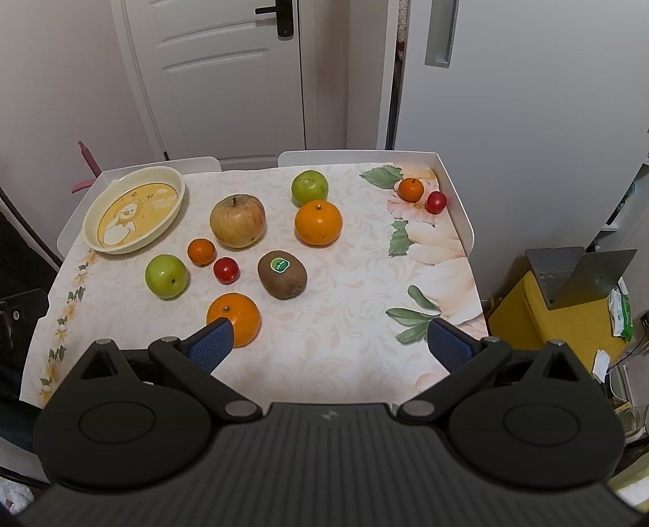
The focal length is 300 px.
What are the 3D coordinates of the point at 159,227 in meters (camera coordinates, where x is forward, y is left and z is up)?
(0.380, 0.238, 0.035)

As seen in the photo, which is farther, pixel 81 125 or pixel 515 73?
pixel 81 125

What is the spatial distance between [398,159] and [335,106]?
914 millimetres

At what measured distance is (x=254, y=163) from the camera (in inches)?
58.82

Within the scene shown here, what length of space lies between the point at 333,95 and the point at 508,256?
962 mm

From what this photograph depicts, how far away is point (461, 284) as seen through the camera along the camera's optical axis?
352 mm

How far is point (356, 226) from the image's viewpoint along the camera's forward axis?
420mm

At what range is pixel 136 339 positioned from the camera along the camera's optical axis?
30.6 centimetres

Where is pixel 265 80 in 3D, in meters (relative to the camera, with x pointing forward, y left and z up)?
(1.137, 0.267, 0.739)

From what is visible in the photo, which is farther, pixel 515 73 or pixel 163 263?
pixel 515 73

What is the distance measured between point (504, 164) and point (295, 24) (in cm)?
94.9

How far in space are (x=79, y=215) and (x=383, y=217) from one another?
0.532 metres

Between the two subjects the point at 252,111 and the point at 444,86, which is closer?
the point at 444,86

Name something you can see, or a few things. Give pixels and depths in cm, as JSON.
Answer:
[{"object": "table", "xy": [365, 356], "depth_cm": 30.3}, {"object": "large apple", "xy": [237, 221], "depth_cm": 35.2}, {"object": "kiwi", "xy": [283, 274], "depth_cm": 32.7}, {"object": "cream plate", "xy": [170, 179], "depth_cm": 47.0}, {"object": "yellow bin", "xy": [546, 324], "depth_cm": 64.7}]

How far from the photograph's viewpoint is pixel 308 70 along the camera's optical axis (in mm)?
1108

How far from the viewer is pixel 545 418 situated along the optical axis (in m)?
0.044

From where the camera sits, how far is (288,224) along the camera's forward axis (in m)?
0.422

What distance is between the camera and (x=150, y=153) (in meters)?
1.336
